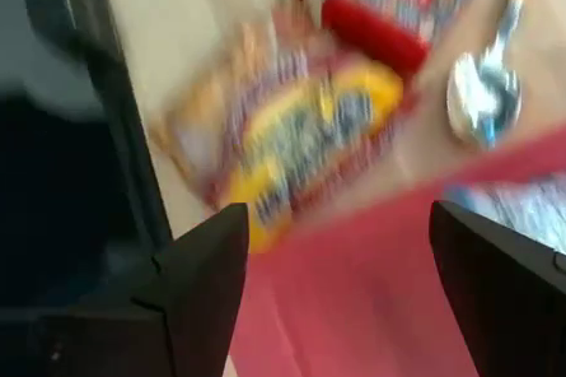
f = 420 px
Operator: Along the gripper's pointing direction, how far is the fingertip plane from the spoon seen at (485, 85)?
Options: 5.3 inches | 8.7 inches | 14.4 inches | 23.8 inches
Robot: 5.3 inches
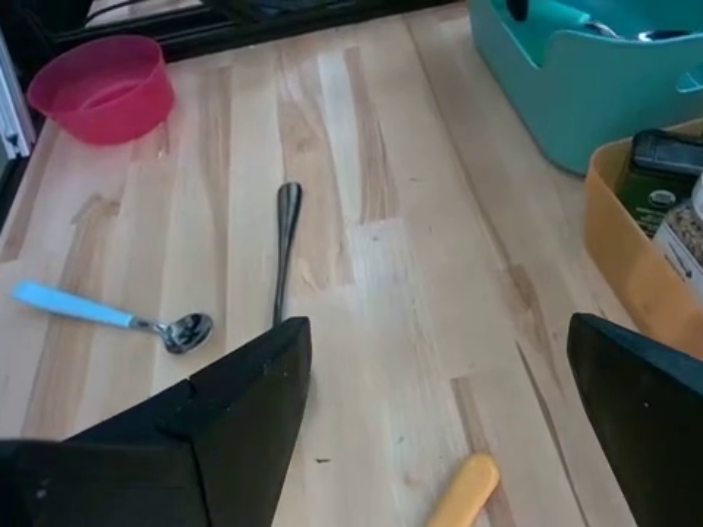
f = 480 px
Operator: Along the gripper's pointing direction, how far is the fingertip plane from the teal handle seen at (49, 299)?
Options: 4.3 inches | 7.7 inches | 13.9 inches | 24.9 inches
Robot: 7.7 inches
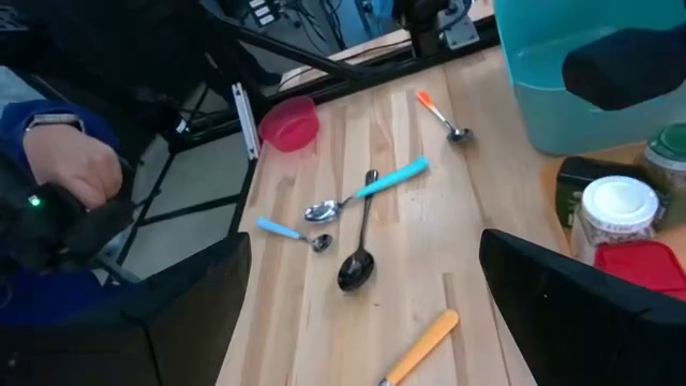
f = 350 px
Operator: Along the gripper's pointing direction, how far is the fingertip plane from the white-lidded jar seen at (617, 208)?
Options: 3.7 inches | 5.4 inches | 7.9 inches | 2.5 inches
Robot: 5.4 inches
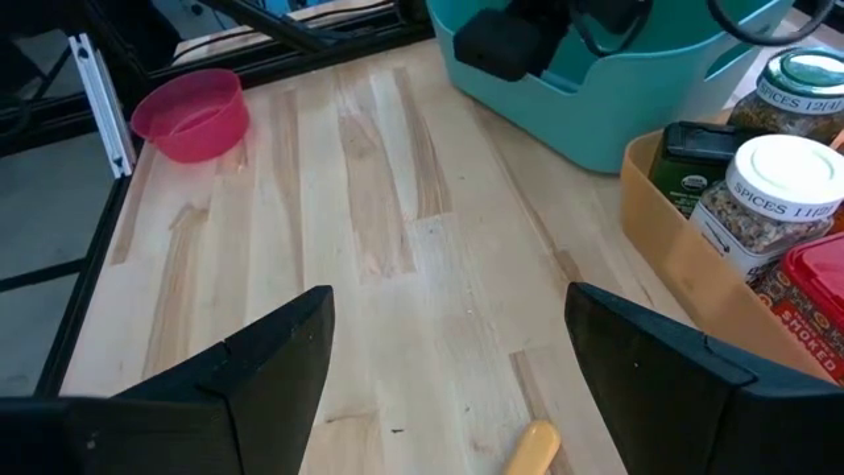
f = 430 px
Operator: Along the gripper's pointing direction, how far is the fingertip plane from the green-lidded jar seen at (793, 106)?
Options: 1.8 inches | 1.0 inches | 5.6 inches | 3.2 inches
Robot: 5.6 inches
